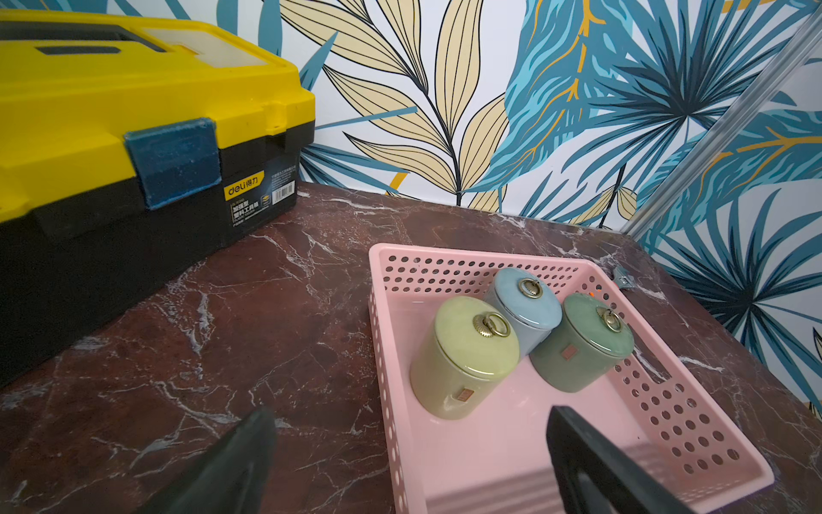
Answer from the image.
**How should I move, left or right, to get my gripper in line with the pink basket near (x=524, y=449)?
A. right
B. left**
A

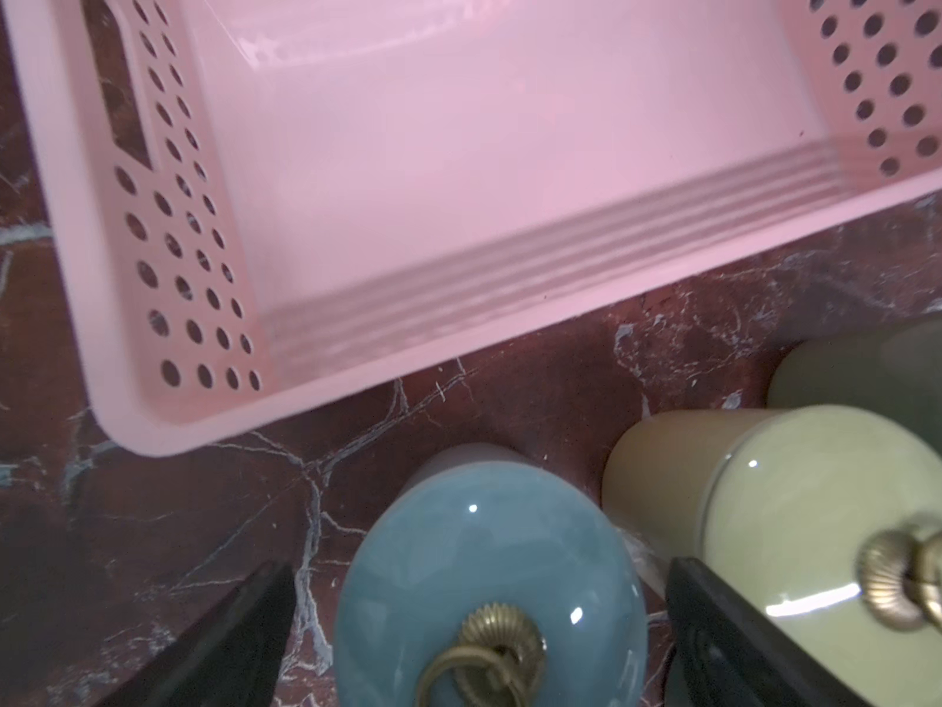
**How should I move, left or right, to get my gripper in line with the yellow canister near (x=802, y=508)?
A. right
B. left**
A

